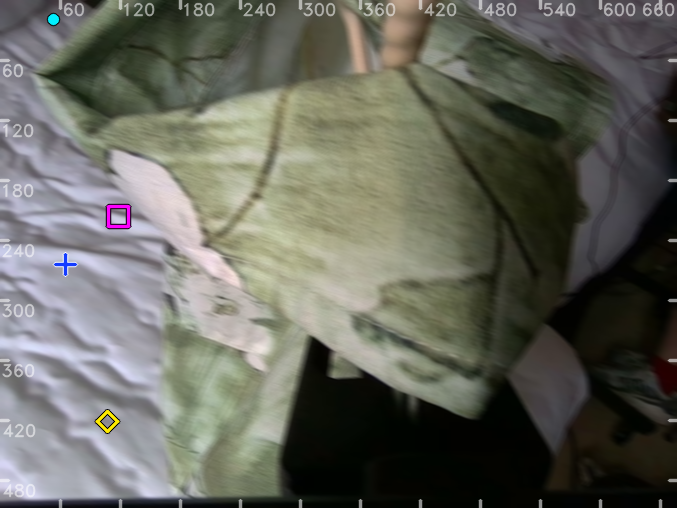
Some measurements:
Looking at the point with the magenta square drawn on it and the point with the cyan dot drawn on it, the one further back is the point with the cyan dot drawn on it.
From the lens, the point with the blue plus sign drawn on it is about 0.540 meters away.
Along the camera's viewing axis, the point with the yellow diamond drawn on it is 0.444 meters out.
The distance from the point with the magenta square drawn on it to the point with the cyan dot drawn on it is 0.538 meters.
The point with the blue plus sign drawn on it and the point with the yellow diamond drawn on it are 0.205 meters apart.
